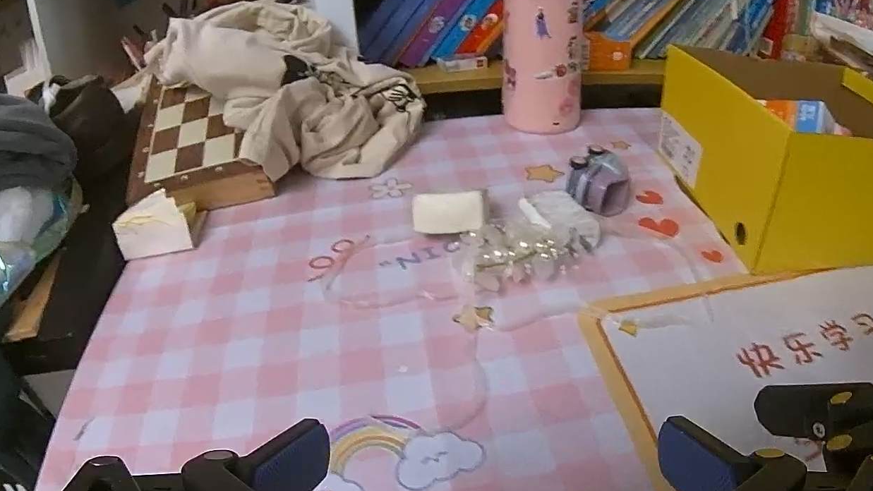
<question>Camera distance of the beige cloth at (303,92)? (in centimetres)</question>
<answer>Roughly 44.5cm.</answer>
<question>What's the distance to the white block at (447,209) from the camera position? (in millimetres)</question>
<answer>Estimated at 378mm.</answer>
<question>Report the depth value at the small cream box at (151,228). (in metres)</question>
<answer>I'd estimate 0.386m.</answer>
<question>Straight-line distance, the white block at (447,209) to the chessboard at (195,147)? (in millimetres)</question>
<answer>roughly 266mm</answer>
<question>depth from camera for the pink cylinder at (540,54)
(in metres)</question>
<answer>Looks like 0.497m.</answer>
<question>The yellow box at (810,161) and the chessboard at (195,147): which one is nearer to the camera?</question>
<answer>It looks like the yellow box is nearer.</answer>
